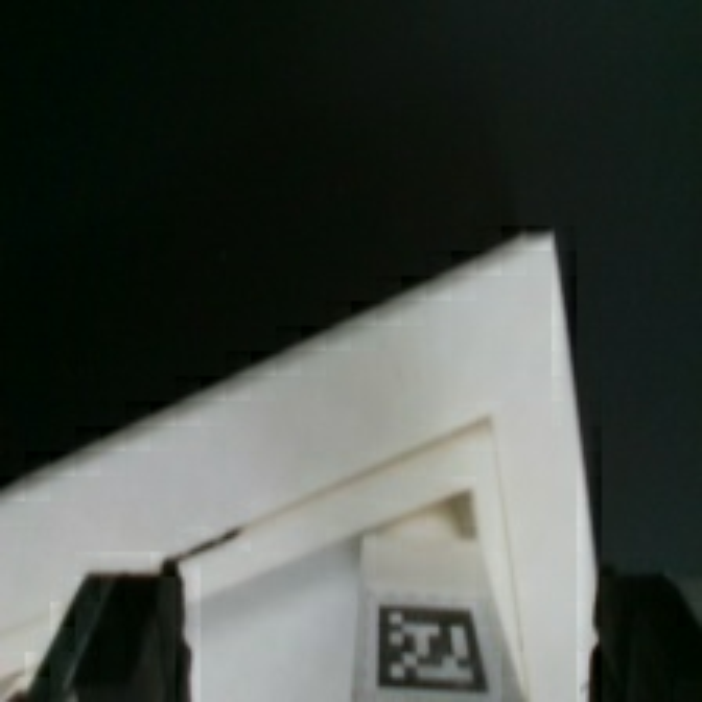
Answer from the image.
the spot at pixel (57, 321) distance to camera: 16 cm
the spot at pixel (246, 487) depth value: 13 cm
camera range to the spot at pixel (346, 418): 13 cm
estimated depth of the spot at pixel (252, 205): 16 cm
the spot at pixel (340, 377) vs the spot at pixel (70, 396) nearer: The spot at pixel (340, 377)
